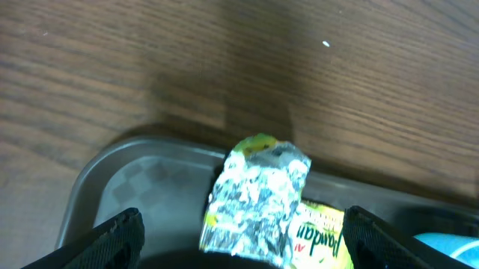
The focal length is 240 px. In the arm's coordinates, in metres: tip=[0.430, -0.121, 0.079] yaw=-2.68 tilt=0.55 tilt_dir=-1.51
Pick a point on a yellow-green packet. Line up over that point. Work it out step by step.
Yellow-green packet: pixel (315, 232)
Where the gripper would land: (216, 191)
Gap right in the image ≈ 0.075 m
Gap up in the image ≈ -0.034 m
Image right, in the arm's axes = (cos(yaw), sin(yaw)) = (cos(-2.68), sin(-2.68)) = (-0.895, -0.445)
Image up, in the arm's axes = (-sin(yaw), cos(yaw)) = (0.445, -0.895)
Move = gap right × image right + gap up × image up = 0.075 × (-0.895, -0.445) + (-0.034) × (0.445, -0.895) = (-0.082, -0.003) m
Goal = tip + move = (0.430, -0.121) + (-0.082, -0.003) = (0.348, -0.124) m
Distance to move = √((-0.082)² + (-0.003)²) = 0.082 m
Lined up to begin with (within 0.02 m)? 0.082 ≥ 0.02, so no
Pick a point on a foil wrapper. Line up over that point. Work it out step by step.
Foil wrapper: pixel (255, 196)
Where the gripper would land: (216, 191)
Gap right in the image ≈ 0.023 m
Gap up in the image ≈ -0.003 m
Image right, in the arm's axes = (cos(yaw), sin(yaw)) = (cos(-2.68), sin(-2.68)) = (-0.895, -0.445)
Image up, in the arm's axes = (-sin(yaw), cos(yaw)) = (0.445, -0.895)
Move = gap right × image right + gap up × image up = 0.023 × (-0.895, -0.445) + (-0.003) × (0.445, -0.895) = (-0.022, -0.008) m
Goal = tip + move = (0.430, -0.121) + (-0.022, -0.008) = (0.408, -0.129) m
Distance to move = √((-0.022)² + (-0.008)²) = 0.023 m
Lined up to begin with (within 0.02 m)? 0.023 ≥ 0.02, so no
